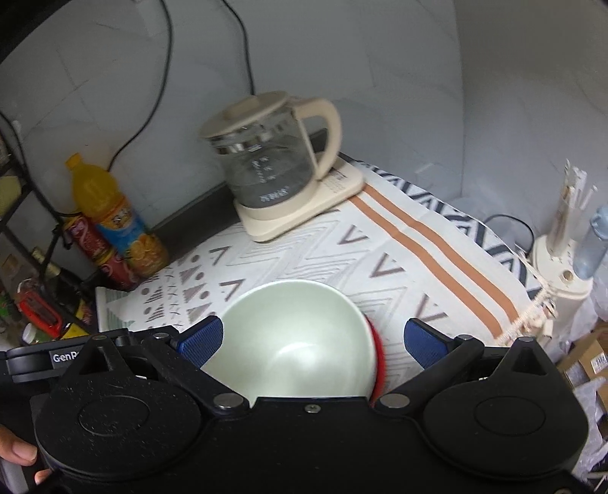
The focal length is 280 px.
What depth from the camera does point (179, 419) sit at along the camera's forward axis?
0.046 m

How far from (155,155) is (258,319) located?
40.7 cm

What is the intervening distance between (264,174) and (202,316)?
235mm

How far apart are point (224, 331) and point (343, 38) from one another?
622 millimetres

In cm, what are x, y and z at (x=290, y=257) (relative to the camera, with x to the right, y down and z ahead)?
(-3.5, 1.0, 43.5)

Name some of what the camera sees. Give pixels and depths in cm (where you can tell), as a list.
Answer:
- green bowl [300,338]: 29.1 cm
- cream stand [558,273]

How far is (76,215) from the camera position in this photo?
1.263 ft

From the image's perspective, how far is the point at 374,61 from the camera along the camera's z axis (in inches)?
22.38

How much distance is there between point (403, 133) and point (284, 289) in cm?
67.8

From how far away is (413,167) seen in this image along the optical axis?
33.42 inches

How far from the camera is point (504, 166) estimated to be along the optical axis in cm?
79.2

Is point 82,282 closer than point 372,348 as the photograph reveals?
No

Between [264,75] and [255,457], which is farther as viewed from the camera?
[264,75]

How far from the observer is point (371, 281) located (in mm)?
364

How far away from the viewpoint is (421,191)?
1.490 feet

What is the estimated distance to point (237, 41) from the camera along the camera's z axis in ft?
1.356

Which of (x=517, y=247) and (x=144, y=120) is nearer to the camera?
(x=144, y=120)

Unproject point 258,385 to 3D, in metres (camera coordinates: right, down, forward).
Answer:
(-0.057, 0.140, 0.270)
